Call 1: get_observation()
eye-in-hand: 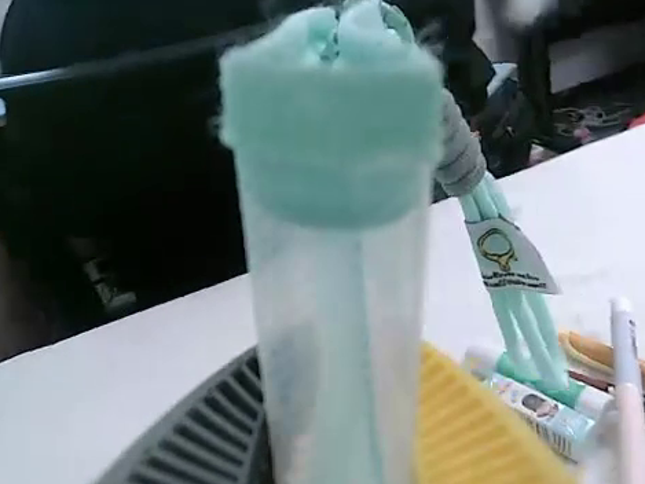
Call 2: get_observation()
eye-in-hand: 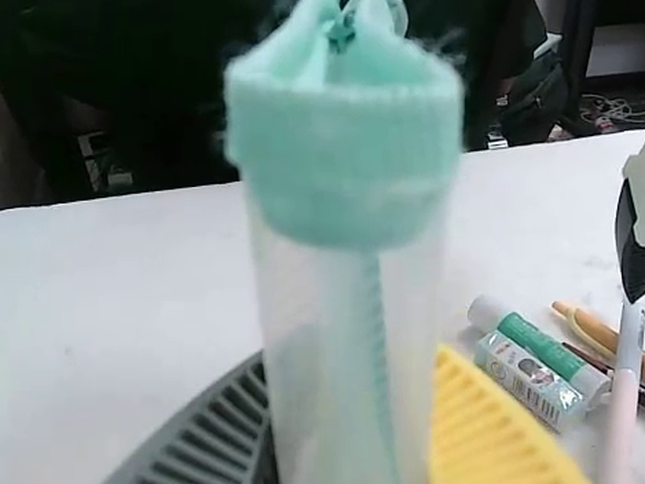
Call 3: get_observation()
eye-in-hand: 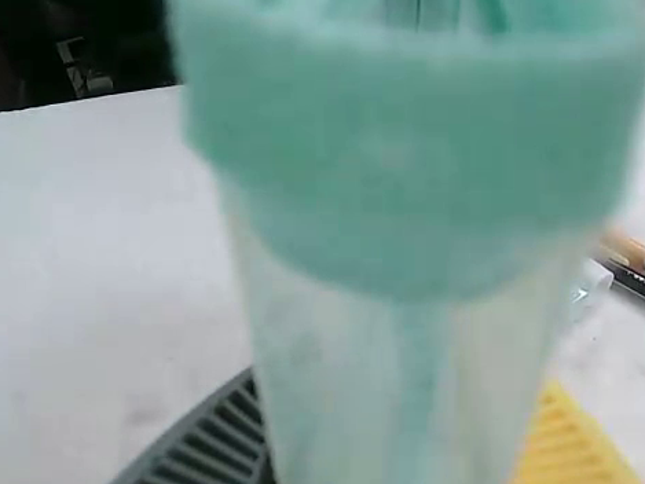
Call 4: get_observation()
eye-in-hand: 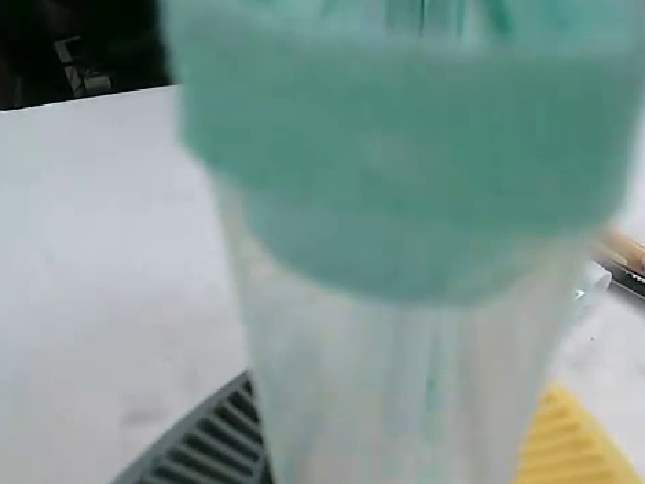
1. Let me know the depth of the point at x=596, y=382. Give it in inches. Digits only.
9.7
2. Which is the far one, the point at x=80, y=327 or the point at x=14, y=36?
point at x=14, y=36
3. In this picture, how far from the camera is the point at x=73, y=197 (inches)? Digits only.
14.7
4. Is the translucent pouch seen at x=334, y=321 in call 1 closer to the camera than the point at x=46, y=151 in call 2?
yes
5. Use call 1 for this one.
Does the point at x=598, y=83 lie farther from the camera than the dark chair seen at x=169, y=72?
yes
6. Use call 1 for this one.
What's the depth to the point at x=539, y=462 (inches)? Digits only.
3.6
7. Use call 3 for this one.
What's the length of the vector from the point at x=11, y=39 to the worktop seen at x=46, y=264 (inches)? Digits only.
45.3
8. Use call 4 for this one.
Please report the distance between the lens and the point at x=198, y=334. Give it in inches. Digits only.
11.3
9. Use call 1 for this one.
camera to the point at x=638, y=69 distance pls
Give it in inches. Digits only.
89.8
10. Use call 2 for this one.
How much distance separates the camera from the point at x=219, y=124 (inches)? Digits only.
26.4
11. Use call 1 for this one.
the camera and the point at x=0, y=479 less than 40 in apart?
yes
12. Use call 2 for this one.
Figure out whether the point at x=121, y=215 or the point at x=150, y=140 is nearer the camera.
point at x=121, y=215
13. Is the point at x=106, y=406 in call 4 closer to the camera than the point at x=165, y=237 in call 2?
yes
